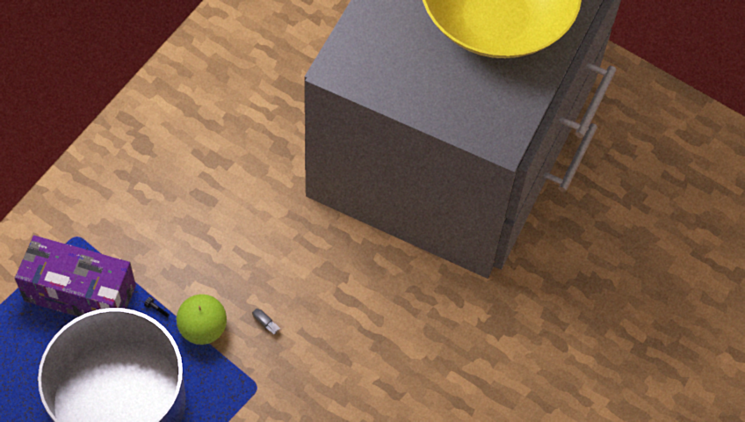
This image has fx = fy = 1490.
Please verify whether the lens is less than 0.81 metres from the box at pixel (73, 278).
no
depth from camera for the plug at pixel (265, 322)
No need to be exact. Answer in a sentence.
The plug at pixel (265, 322) lies at roughly 1.9 metres from the camera.
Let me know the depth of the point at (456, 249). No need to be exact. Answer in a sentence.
The depth of the point at (456, 249) is 1.9 metres.
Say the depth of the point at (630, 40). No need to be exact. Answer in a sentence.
Seen from the camera, the point at (630, 40) lies at a depth of 3.2 metres.
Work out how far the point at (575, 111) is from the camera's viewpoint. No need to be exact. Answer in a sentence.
In this image, the depth of the point at (575, 111) is roughly 2.0 metres.
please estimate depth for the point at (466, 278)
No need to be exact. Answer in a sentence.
The photo places the point at (466, 278) at a depth of 2.0 metres.
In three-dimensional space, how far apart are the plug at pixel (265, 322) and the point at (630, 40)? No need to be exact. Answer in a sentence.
Going straight from the plug at pixel (265, 322) to the point at (630, 40) covers 1.6 metres.
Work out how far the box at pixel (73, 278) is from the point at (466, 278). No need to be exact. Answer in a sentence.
distance from the box at pixel (73, 278) to the point at (466, 278) is roughly 0.5 metres
